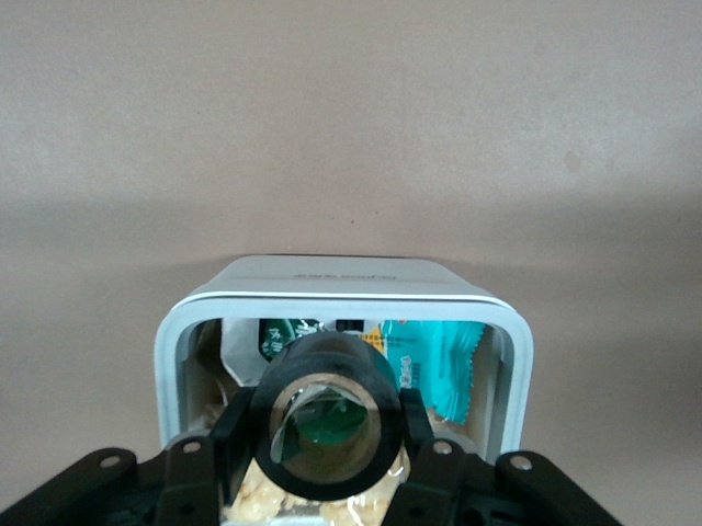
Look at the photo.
Question: Find the small square white-grey plastic bin. Give the pixel, then the depth in metres.
Answer: (341, 287), 0.175 metres

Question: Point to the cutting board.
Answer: I can't see the cutting board here.

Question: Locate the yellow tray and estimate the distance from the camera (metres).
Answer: I can't answer that: there isn't a yellow tray in the photo.

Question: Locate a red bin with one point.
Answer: I don't see a red bin.

Question: distance from camera to the teal printed wrapper seen at (430, 364)?
Answer: 0.175 metres

Question: Find a small black tape roll and give the pixel.
Answer: (324, 414)

